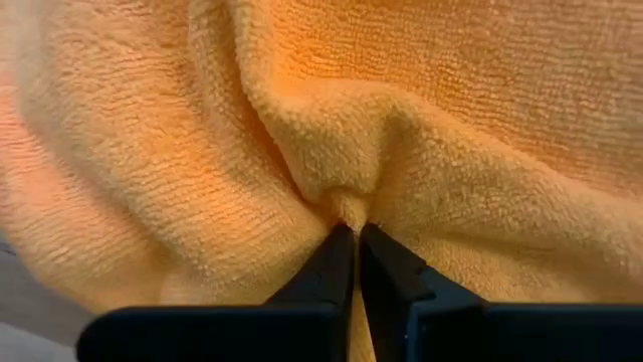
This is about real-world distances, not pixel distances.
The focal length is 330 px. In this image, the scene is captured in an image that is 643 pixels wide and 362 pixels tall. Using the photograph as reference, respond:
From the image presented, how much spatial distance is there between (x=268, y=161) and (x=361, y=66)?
0.04 meters

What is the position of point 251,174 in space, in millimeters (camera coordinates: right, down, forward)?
(-24, -3, 102)

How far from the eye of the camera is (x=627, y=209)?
4.07 inches

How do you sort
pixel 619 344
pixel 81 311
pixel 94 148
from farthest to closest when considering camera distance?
pixel 81 311 > pixel 94 148 > pixel 619 344

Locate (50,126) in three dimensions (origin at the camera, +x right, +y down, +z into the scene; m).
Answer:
(-0.084, -0.017, 0.098)

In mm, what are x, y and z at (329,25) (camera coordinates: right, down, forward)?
(0, -47, 98)

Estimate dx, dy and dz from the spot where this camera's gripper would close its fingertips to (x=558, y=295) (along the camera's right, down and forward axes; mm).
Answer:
(69, 20, 3)

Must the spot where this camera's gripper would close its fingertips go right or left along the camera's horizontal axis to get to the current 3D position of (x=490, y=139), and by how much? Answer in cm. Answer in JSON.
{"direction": "right", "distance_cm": 4.0}

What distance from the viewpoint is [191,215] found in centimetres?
9.7

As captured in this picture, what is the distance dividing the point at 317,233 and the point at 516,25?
88 millimetres

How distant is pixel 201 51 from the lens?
95mm

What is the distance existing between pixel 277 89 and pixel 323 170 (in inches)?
1.04

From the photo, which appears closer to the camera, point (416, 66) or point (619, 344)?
point (619, 344)

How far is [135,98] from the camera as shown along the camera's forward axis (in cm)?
9.7

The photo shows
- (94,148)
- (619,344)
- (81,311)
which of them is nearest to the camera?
(619,344)

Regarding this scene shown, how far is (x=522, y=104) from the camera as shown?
10.2cm

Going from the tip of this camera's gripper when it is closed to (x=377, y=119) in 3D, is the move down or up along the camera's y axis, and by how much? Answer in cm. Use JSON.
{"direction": "up", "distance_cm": 3.7}

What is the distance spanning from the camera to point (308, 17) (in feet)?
0.32

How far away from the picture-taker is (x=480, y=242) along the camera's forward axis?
0.352 feet

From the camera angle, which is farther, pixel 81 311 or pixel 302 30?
pixel 81 311

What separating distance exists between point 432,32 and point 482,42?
0.02 metres

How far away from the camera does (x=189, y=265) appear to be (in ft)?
0.34

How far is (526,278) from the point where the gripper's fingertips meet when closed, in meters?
0.06

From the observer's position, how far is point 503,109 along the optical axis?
10.3cm

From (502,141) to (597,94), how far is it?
3.1 centimetres

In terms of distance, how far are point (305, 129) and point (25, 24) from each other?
0.293ft

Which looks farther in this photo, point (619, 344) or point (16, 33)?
point (16, 33)
